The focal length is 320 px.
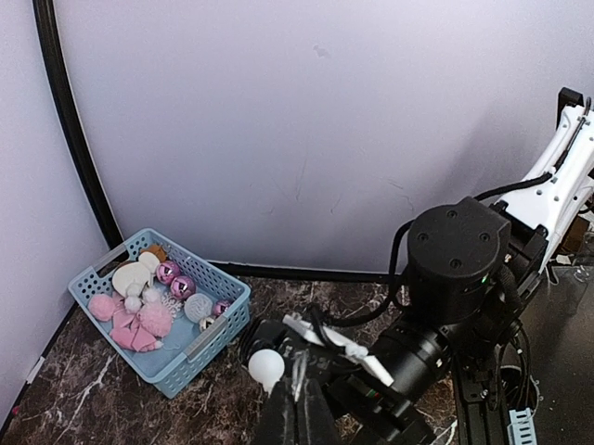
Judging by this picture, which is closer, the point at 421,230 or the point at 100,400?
the point at 421,230

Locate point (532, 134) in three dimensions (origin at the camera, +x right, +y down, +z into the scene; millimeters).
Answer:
(417, -152, 421)

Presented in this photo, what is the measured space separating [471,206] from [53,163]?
2.244 ft

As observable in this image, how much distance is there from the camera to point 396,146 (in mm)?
485

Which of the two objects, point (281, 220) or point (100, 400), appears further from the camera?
point (281, 220)

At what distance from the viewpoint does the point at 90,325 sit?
509 millimetres

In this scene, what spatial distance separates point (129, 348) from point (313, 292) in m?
0.34

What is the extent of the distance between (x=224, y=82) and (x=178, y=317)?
40.3cm

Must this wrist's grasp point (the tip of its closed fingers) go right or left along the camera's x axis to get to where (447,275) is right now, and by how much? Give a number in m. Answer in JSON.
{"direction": "right", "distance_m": 0.083}

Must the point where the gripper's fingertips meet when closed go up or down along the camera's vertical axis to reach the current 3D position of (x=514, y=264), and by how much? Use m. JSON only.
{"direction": "up", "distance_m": 0.021}

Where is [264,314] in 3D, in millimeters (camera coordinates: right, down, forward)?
(-43, 157, 532)

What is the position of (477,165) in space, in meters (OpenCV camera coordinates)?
(0.324, -0.100, 0.477)

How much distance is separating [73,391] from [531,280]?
0.63 meters

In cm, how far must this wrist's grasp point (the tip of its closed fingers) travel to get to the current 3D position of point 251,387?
38.3

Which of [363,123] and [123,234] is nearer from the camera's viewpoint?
[363,123]

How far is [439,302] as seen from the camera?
17.4cm

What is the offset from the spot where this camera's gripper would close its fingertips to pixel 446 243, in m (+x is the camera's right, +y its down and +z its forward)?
(0.089, -0.042, 0.078)

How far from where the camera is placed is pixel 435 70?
39.9 cm

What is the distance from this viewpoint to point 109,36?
429 millimetres

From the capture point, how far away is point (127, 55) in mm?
449

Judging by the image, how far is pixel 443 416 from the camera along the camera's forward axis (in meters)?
0.35

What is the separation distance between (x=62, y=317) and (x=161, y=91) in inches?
19.82

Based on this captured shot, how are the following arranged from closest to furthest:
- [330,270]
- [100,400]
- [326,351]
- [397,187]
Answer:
1. [326,351]
2. [100,400]
3. [397,187]
4. [330,270]

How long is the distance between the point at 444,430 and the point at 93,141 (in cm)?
80.7

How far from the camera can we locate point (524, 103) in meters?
0.39

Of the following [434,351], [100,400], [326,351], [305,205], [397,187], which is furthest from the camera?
[305,205]

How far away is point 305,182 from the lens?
21.87 inches
